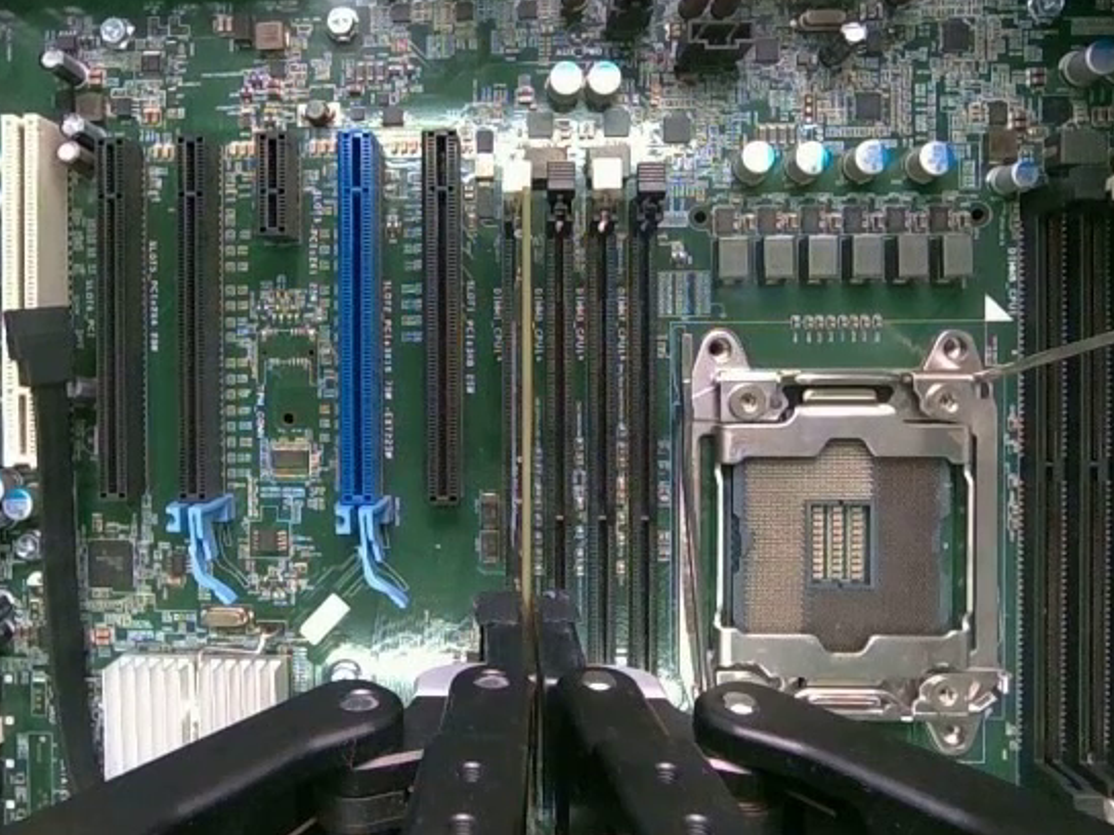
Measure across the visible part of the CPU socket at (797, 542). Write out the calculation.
Real span ≈ 7.5 cm
Endpoints: (684, 542), (998, 542)
Span in the image = 998 - 684 = 314 px
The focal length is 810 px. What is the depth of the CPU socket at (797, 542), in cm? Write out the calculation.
Depth = focal length · real span / span in the image = 810 · 7.5 / 314 = 19.3 cm
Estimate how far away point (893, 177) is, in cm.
19.4
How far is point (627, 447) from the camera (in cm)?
19.7
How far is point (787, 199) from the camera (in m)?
0.196
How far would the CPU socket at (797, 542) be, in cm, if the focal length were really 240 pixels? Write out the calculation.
Depth = focal length · real span / span in the image = 240 · 7.5 / 314 = 5.7 cm
